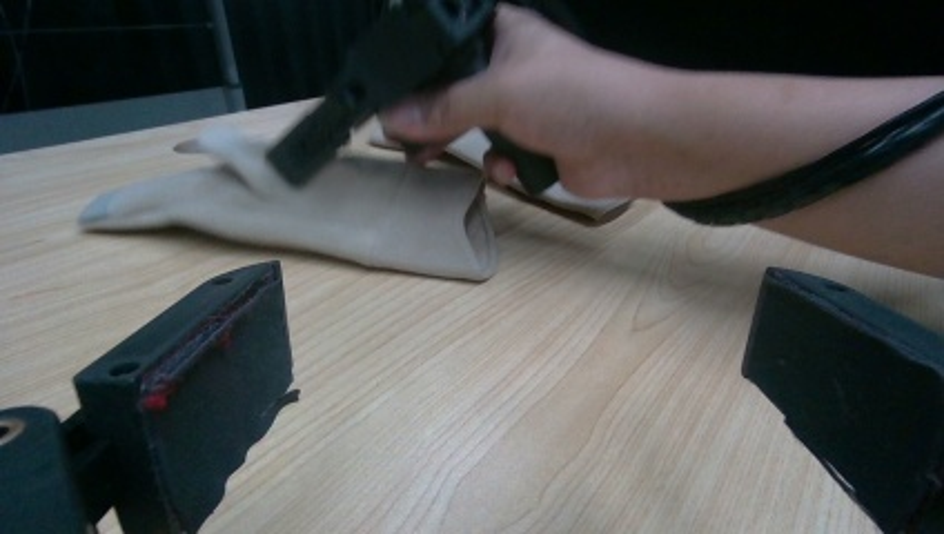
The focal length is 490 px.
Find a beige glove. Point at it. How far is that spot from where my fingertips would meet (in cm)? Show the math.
Where the fingertips would meet: at (513, 299), depth ≈ 11.4 cm
Beige glove: at (381, 214), depth ≈ 26.3 cm
Forward = object depth − fingertip depth = 26.3 − 11.4 = 14.9 cm
Right of the fingertips ≈ -5.9 cm
Down from the fingertips ≈ -3.6 cm
Straight-line distance = √(forward² + right² + down²) = √(14.9² + (-5.9)² + (-3.6)²) = 16.4 cm
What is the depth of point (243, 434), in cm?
7.8
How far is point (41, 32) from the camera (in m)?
1.315
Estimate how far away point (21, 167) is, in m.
0.361
